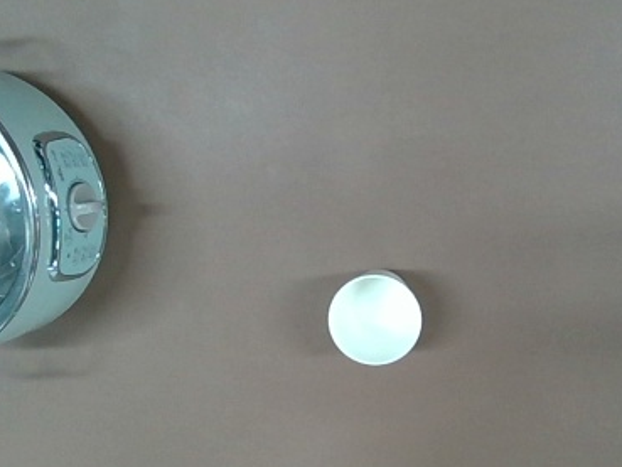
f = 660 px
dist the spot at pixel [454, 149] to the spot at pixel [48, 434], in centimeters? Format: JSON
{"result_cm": 49.9}

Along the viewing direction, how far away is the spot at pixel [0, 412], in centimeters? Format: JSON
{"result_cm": 68.7}

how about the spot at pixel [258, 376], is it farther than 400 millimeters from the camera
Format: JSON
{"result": true}

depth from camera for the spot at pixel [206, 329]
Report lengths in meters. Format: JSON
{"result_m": 0.645}

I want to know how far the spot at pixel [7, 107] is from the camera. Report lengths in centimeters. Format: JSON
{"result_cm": 53.6}

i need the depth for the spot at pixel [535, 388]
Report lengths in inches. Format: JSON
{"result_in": 23.7}

